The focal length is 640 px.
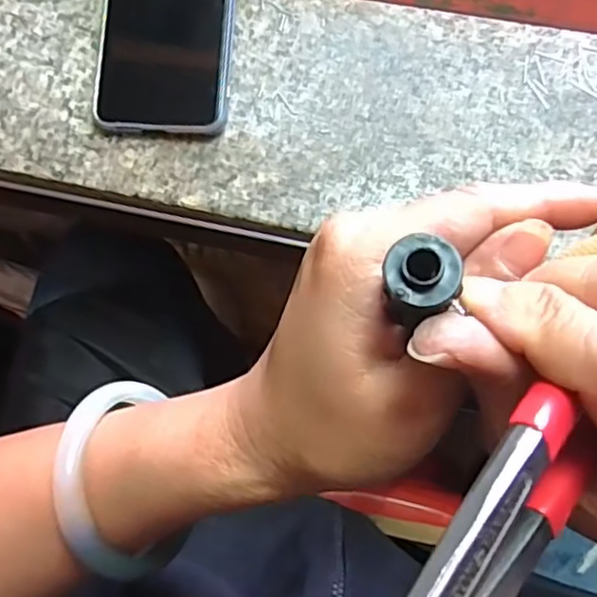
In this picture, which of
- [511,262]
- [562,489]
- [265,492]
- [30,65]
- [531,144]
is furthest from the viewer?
[30,65]

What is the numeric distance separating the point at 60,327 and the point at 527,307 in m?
0.425

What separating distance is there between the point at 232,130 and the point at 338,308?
229 mm

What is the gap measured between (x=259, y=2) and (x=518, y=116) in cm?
17.4

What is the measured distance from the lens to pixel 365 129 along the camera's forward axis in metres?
0.363

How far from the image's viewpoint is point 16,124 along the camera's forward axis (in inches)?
14.90

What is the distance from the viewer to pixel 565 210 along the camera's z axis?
17.1 centimetres

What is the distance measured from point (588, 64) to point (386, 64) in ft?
0.401

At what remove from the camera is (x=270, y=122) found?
36.7 cm

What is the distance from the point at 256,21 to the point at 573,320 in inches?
12.57

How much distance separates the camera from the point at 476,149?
354mm

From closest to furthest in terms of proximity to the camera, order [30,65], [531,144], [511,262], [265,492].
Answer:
[511,262], [265,492], [531,144], [30,65]

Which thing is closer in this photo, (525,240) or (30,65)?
(525,240)

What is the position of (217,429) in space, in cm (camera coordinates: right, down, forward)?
(-2.5, 4.1, 20.5)

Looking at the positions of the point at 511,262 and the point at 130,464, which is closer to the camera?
the point at 511,262

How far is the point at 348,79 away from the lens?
1.219 feet

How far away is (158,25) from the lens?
374 mm

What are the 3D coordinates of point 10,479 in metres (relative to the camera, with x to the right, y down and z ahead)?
(-0.099, 0.063, 0.237)

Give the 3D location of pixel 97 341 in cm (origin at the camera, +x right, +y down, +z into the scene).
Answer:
(-15.2, 3.2, 50.6)

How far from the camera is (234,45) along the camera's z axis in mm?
380

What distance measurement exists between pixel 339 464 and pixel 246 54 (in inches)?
11.12

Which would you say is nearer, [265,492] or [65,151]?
[265,492]

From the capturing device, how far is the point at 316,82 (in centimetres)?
37.2
